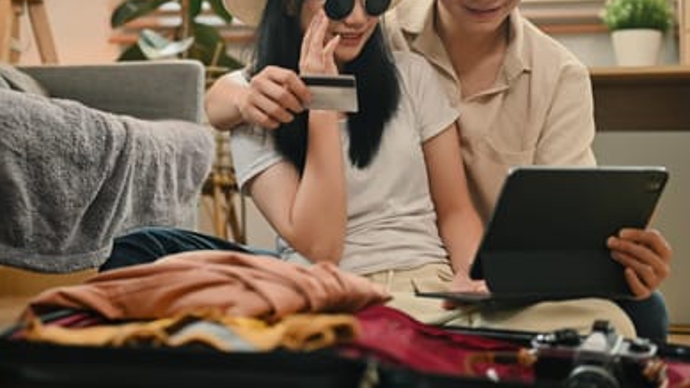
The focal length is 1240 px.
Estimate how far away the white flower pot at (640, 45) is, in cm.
335.7
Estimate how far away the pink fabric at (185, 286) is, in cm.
106.4
